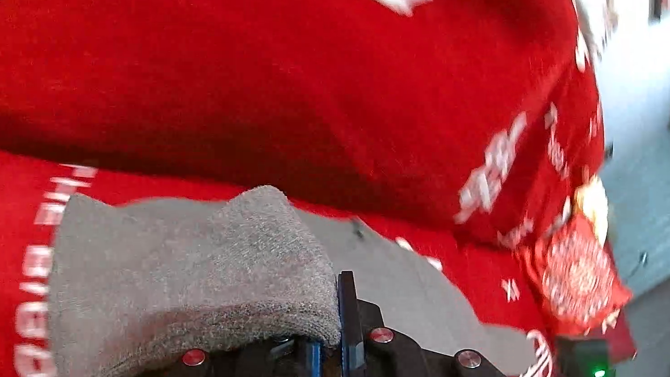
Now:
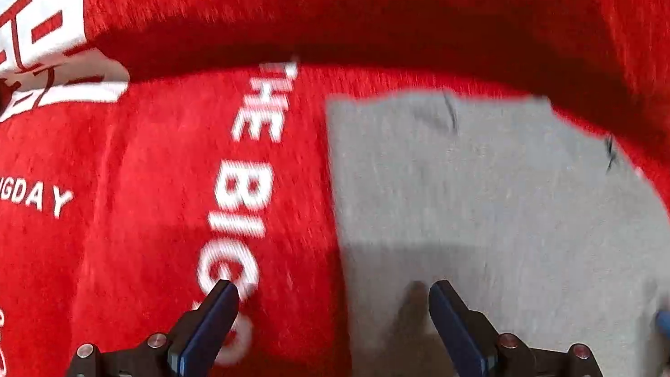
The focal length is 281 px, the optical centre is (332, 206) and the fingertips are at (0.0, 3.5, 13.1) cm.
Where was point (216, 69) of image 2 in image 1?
[35, 158]
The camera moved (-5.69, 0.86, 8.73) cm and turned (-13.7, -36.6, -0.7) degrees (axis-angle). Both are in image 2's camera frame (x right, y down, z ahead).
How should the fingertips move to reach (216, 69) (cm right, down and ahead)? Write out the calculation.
In image 1: (35, 158)
Lens distortion: too large to triangulate
Estimated depth: about 23.5 cm
Right of the camera: about -11.4 cm
Down from the camera: about -13.5 cm
From the fingertips = (right, down, depth) - fingertips = (-11.4, -13.5, 23.5) - (0.0, 3.5, 13.1) = (-11.4, -17.0, 10.4) cm
Would closing now pinch that exact spot? no
